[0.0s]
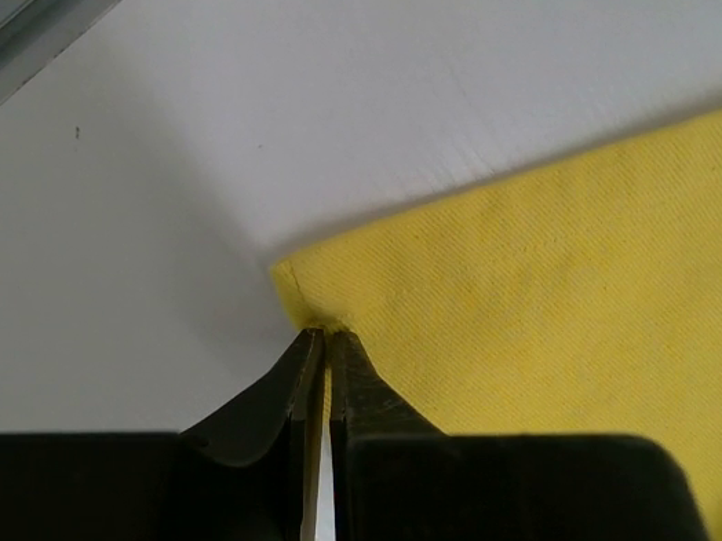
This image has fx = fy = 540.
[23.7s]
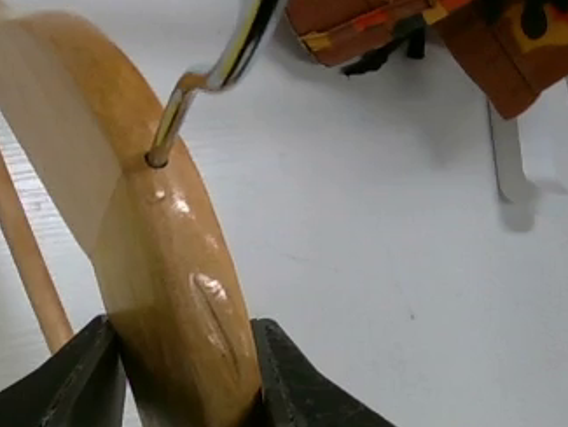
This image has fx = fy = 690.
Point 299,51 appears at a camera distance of 373 millimetres.
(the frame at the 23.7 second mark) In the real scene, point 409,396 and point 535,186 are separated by 147 millimetres, point to point.
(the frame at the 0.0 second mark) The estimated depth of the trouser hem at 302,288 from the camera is 148 millimetres.
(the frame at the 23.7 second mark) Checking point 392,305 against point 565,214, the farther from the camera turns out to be point 565,214.
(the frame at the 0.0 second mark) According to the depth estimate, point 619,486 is 32 millimetres from the camera.
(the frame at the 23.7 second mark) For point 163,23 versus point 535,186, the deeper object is point 535,186.
